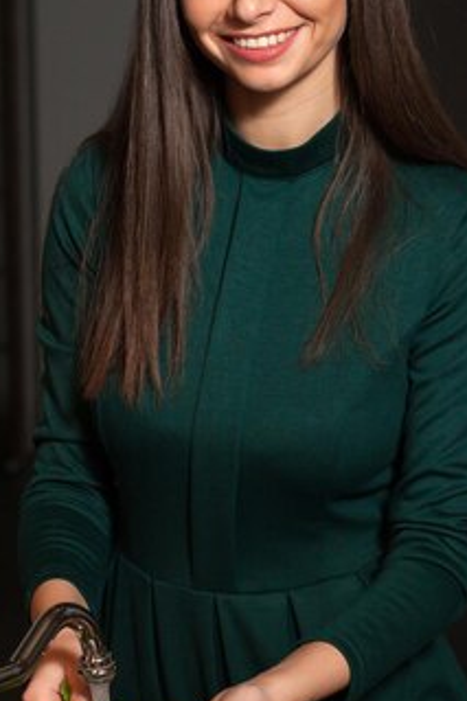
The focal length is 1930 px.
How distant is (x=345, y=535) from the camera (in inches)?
76.2

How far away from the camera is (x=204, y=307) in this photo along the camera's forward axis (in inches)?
77.3

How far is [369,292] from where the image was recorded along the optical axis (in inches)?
74.1

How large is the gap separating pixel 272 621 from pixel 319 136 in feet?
1.61

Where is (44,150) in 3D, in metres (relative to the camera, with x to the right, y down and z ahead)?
(-0.75, -0.80, 7.72)

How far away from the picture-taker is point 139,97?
199cm

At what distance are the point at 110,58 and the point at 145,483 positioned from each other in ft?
18.9

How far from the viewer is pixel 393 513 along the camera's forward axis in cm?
189

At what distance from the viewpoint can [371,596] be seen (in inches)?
70.2

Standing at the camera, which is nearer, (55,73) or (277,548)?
(277,548)

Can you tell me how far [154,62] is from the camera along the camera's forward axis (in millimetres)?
1966

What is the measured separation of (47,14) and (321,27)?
5.99 metres

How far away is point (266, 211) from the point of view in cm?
198

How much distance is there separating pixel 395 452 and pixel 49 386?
38cm

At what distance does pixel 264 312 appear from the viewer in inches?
76.4

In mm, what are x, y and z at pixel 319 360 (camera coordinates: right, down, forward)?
(84, 10, 1897)

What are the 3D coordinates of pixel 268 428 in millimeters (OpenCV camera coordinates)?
(34, 76, 1899)

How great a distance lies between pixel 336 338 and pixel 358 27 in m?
0.30

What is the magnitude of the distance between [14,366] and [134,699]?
21.6 ft

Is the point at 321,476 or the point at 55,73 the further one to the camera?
the point at 55,73
